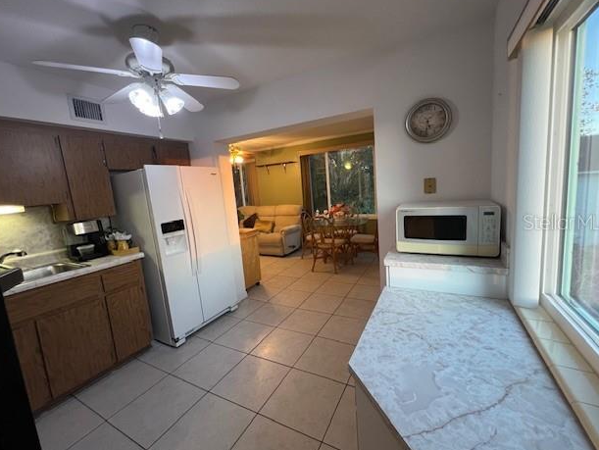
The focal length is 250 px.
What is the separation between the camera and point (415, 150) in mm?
1988

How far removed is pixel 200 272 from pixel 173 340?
0.65 m

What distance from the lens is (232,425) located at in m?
1.55

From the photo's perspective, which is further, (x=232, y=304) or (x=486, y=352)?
(x=232, y=304)

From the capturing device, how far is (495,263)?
4.54 ft

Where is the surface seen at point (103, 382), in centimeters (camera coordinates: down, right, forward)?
(122, -152, 201)

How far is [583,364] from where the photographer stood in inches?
30.9

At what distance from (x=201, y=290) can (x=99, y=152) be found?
157cm

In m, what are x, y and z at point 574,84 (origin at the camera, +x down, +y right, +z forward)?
(-0.53, 1.04, 0.94)

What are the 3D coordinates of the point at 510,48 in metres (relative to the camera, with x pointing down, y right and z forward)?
(-0.83, 1.00, 1.18)

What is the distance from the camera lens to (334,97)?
2.20 meters

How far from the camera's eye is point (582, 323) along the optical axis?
2.85 feet

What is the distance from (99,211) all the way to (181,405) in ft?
5.71

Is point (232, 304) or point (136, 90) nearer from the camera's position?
point (136, 90)

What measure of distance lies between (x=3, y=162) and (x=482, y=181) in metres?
3.39

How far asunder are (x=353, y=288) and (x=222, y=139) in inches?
95.0

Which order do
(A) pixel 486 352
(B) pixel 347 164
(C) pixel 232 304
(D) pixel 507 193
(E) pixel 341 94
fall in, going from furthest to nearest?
(B) pixel 347 164 → (C) pixel 232 304 → (E) pixel 341 94 → (D) pixel 507 193 → (A) pixel 486 352

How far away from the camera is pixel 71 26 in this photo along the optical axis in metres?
1.48

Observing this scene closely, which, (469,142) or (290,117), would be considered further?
(290,117)

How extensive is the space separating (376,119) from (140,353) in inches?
115

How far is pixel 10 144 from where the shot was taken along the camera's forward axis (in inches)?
71.3

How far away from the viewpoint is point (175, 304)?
2.37 metres

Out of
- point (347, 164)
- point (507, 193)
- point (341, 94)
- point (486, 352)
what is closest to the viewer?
point (486, 352)
